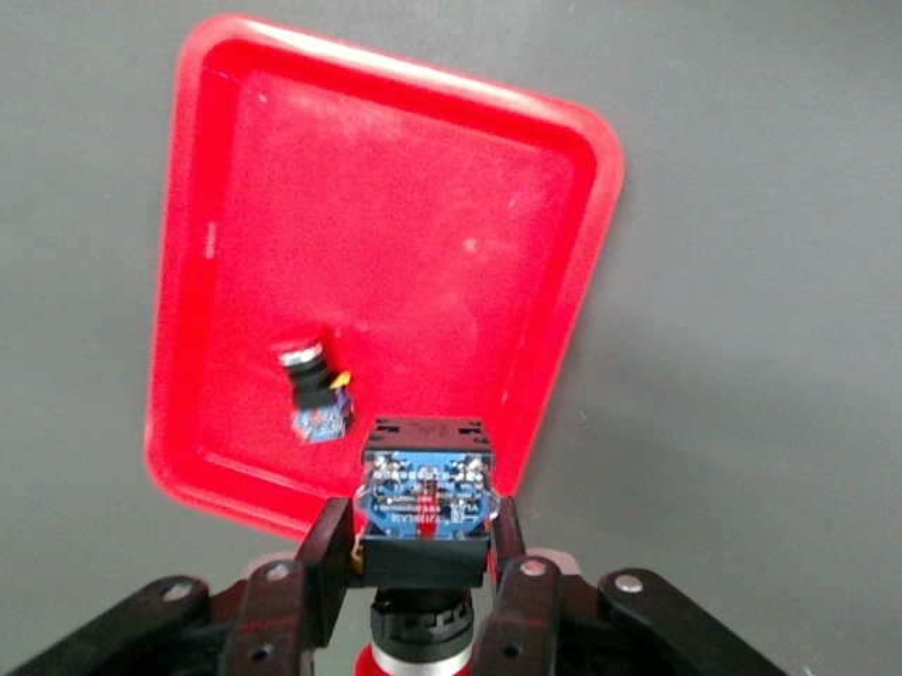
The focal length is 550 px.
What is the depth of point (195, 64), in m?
0.32
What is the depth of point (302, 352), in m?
0.36
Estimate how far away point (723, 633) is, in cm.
9.4
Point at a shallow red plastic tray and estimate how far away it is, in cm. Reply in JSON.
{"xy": [409, 210], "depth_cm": 35.2}
